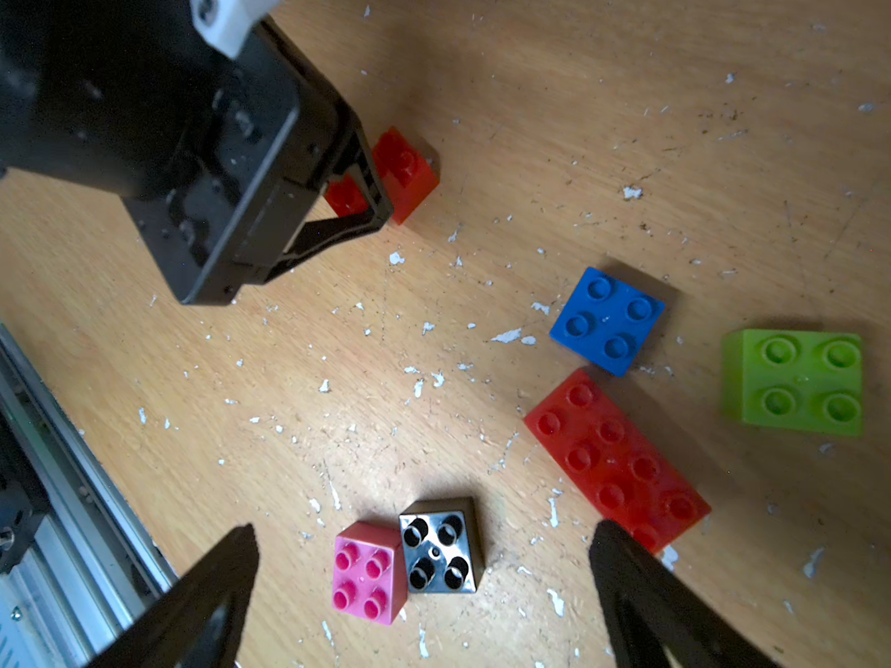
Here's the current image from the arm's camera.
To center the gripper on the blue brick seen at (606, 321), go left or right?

right

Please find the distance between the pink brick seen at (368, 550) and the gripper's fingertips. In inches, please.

3.7 inches

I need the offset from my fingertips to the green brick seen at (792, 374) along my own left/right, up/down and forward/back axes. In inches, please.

5.1 inches right, 0.7 inches up and 1.9 inches forward

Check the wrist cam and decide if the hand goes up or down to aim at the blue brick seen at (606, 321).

up

